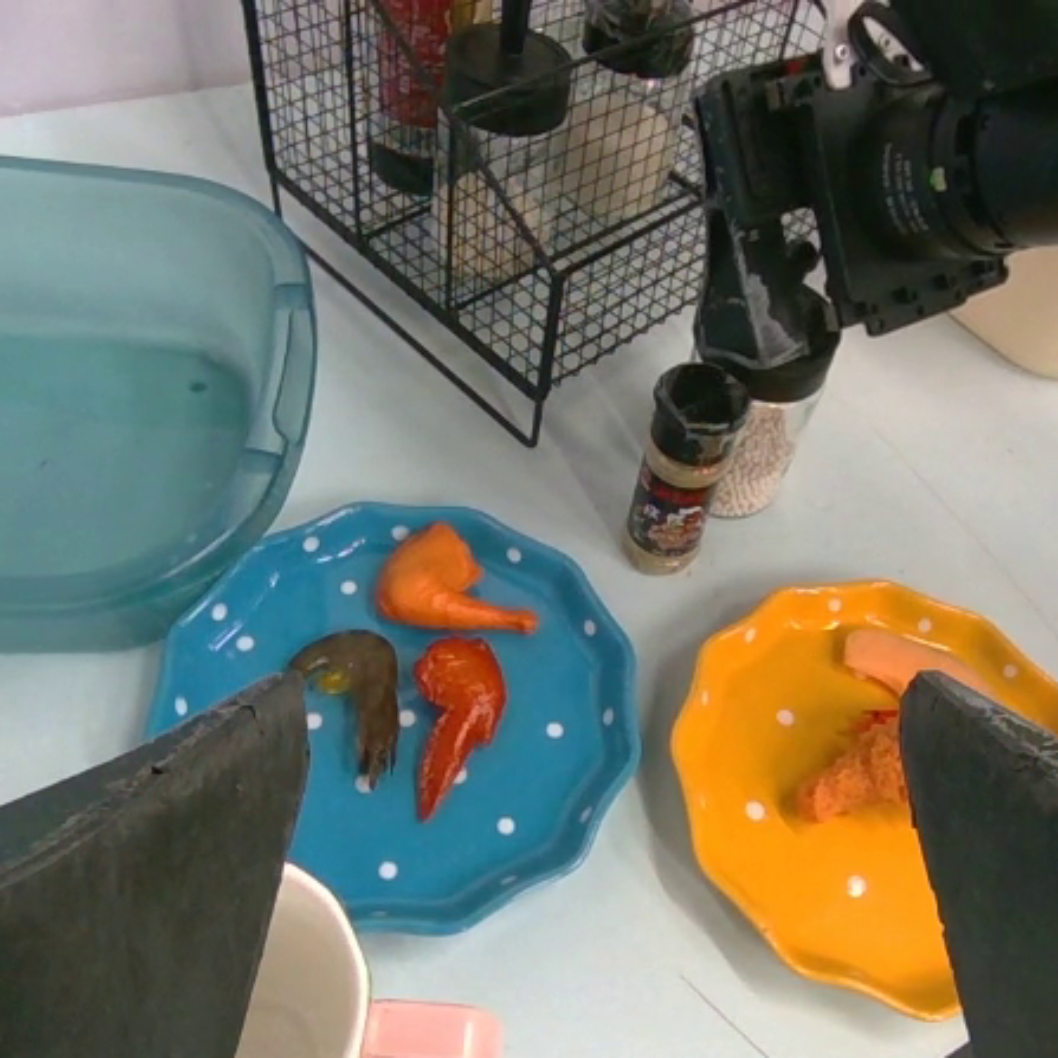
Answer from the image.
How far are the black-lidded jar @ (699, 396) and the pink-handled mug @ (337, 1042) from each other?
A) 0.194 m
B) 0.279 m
B)
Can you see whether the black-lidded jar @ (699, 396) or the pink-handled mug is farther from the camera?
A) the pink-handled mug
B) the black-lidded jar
B)
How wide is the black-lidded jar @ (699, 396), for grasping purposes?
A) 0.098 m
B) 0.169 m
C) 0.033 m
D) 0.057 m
C)
